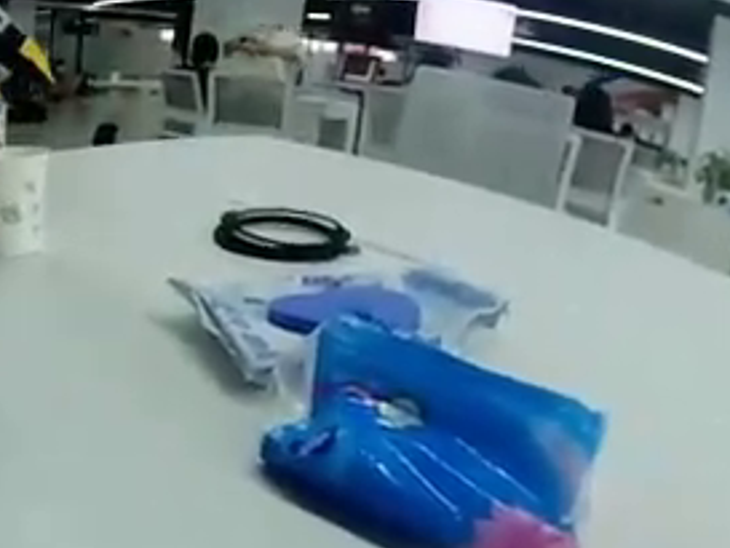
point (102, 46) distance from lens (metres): 4.92
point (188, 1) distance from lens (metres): 5.11
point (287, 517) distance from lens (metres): 0.21
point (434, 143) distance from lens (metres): 1.53
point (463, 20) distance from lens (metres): 3.47
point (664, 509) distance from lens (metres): 0.25
